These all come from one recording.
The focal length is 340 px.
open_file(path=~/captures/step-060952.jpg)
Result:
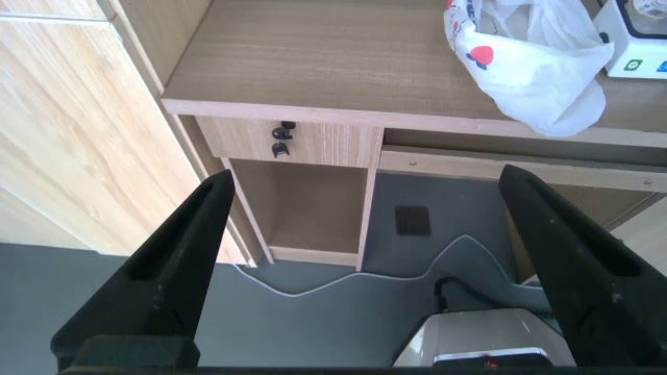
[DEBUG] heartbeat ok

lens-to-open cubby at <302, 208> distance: 107.8 cm
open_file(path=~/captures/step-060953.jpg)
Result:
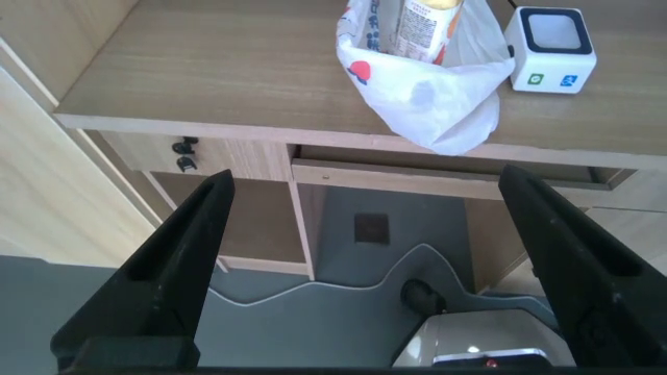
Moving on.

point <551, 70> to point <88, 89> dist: 66.6 cm
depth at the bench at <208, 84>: 51.1 cm
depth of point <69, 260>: 101.1 cm
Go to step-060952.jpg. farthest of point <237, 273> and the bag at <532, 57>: Point <237, 273>
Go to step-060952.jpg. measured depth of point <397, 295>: 105.9 cm
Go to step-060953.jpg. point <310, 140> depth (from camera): 47.4 cm
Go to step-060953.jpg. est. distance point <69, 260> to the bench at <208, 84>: 85.2 cm
